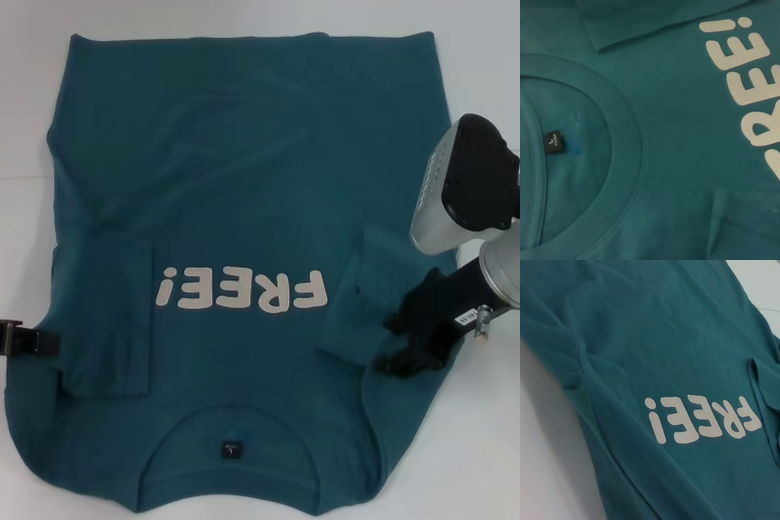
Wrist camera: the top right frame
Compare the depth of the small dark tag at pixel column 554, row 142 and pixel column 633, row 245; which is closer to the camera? pixel column 633, row 245
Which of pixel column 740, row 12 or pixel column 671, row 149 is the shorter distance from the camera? pixel column 671, row 149
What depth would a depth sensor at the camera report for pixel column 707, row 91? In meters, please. 0.282 meters
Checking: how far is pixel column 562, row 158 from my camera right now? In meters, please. 0.250 meters
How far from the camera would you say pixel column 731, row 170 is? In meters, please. 0.247 meters
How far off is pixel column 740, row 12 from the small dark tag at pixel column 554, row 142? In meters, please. 0.219 meters
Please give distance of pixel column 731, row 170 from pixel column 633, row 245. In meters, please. 0.090 meters
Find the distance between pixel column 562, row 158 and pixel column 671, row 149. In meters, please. 0.084 meters
